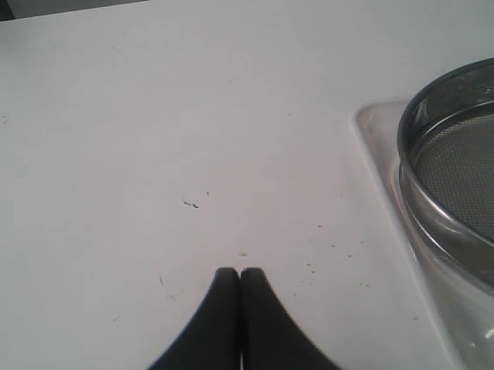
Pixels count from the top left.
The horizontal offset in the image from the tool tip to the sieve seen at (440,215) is 0.11 m right.
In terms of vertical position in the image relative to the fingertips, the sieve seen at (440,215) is further up.
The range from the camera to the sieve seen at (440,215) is 0.23 m.
